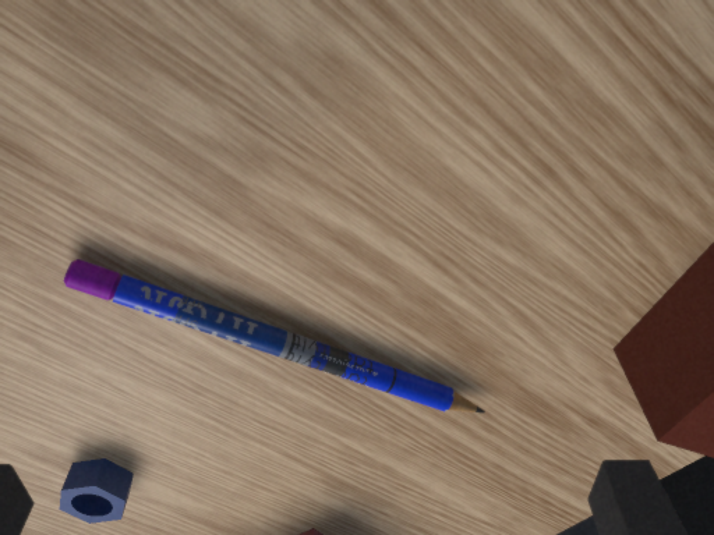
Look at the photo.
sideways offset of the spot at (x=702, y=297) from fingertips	Right by 9.1 centimetres.
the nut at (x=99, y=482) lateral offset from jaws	Left by 7.0 centimetres.
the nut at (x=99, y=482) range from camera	19.1 centimetres.
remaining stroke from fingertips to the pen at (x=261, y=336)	4.7 centimetres.
